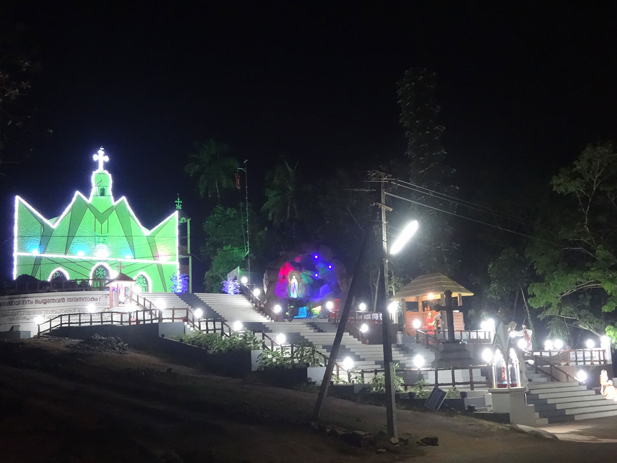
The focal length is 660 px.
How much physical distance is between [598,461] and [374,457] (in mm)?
4323

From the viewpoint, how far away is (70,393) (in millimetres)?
16594

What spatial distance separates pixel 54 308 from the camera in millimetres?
34406

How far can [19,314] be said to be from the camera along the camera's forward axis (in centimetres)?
3397

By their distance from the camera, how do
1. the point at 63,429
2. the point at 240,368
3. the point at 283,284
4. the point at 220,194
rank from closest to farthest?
the point at 63,429, the point at 240,368, the point at 283,284, the point at 220,194

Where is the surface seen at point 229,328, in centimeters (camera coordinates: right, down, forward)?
(-307, 377, 2572)

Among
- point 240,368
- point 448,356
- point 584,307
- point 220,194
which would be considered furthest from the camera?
point 220,194

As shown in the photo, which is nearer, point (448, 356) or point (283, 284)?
point (448, 356)

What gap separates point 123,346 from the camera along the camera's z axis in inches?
1021

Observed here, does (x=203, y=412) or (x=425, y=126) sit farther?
(x=425, y=126)

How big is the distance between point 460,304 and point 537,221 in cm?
883

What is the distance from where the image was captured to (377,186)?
17188 millimetres

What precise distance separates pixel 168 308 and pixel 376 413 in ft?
43.4

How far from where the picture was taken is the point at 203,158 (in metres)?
61.0

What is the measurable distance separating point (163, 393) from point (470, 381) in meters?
9.96

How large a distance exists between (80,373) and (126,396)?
127 inches

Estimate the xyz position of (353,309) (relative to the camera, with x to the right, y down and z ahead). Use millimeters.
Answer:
(2818, 4908, 41625)

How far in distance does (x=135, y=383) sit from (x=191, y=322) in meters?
8.43

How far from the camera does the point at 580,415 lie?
2209cm

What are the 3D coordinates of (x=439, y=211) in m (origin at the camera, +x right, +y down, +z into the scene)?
(7.73, -1.17, 39.03)

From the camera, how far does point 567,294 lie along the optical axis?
31.5m

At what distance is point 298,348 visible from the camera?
905 inches

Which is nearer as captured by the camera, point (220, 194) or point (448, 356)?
point (448, 356)
